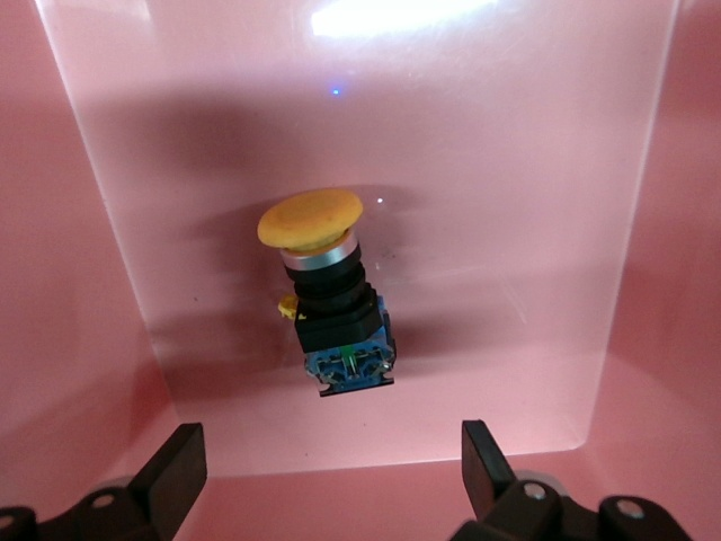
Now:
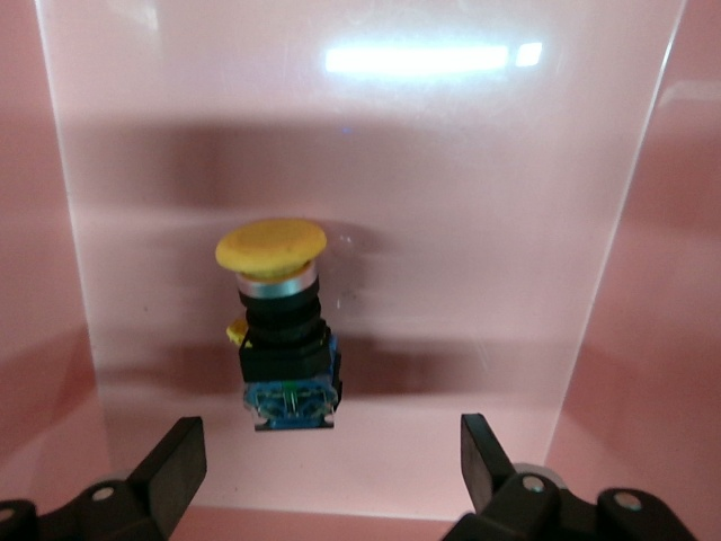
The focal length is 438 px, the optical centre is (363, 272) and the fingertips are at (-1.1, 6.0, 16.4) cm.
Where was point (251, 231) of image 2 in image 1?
[289, 207]
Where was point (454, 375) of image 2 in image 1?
[502, 319]
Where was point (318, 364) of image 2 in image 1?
[371, 326]
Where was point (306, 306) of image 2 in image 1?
[352, 271]
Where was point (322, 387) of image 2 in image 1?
[377, 347]
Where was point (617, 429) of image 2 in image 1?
[669, 359]
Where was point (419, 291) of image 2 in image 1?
[457, 241]
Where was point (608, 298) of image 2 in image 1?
[650, 207]
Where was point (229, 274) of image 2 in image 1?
[273, 251]
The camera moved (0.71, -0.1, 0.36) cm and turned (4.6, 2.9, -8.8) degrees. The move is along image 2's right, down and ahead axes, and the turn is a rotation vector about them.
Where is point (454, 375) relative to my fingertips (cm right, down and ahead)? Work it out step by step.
In image 1: (502, 319)
Lens distortion: small
Without the rotation = (502, 319) rotated by (-4.6, -2.9, 8.8) degrees = (468, 373)
Disparity in x = 468 - 454 = 14 px
Pixels from centre = 468 - 363 = 105 px
Depth = (focal length * move right - pixels from centre * move ahead) / disparity = (438 * 0.71 - 105 * 0.36) / 14 = (310.98 - 37.8) / 14 = 273.18 / 14 = 19.5 cm
Right of the camera = (x - centre x) * depth / focal length = (454 - 363) * 19.5 / 438 = 4.1 cm
Down from the camera = (y - centre y) * depth / focal length = (375 - 272) * 19.5 / 438 = 4.6 cm
Offset = (right, down, depth) - fingertips = (4.1, 4.6, 19.5) - (-1.1, 6.0, 16.4) = (5.2, -1.4, 3.1) cm
Between the fingers? no
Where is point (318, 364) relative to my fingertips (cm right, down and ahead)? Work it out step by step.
In image 1: (371, 326)
Lens distortion: small
Without the rotation = (371, 326) rotated by (-4.6, -2.9, 8.8) degrees = (338, 361)
Disparity in x = 338 - 318 = 20 px
Pixels from centre = 338 - 363 = -25 px
Depth = (focal length * move right - pixels from centre * move ahead) / disparity = (438 * 0.71 - (-25) * 0.36) / 20 = (310.98 - (-9)) / 20 = 319.98 / 20 = 16.0 cm
Right of the camera = (x - centre x) * depth / focal length = (318 - 363) * 16.0 / 438 = -1.6 cm
Down from the camera = (y - centre y) * depth / focal length = (364 - 272) * 16.0 / 438 = 3.4 cm
Offset = (right, down, depth) - fingertips = (-1.6, 3.4, 16.0) - (-1.1, 6.0, 16.4) = (-0.5, -2.6, -0.4) cm
Between the fingers? no
